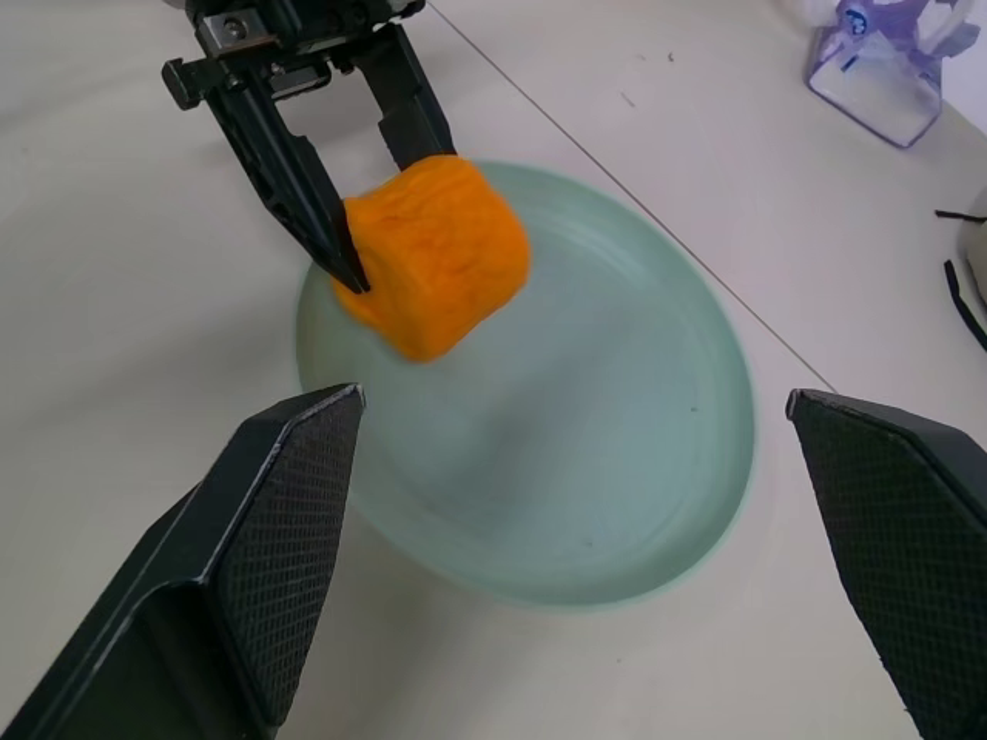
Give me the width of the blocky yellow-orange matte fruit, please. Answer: 0.069 metres wide.
